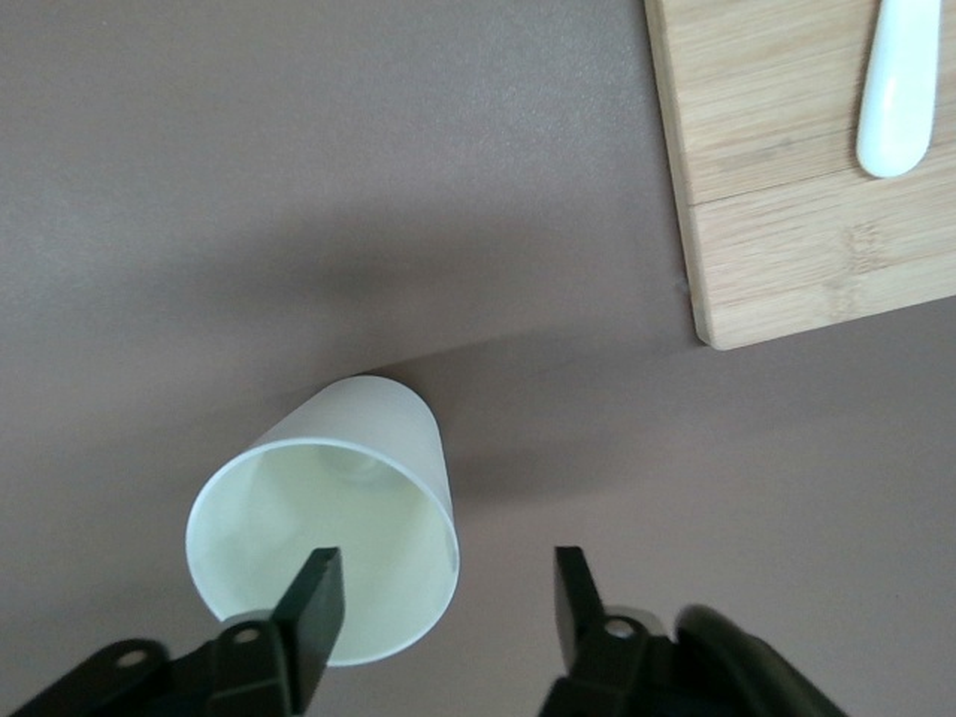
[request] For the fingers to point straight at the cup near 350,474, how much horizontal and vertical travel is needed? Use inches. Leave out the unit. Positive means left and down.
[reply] [+1.7, -0.1]
